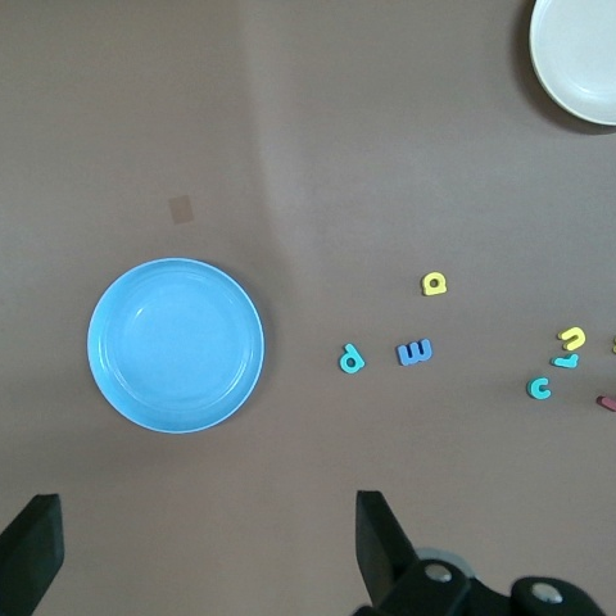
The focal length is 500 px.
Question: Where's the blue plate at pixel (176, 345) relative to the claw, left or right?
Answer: left

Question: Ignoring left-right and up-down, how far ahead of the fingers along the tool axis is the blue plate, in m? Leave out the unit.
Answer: 0.411

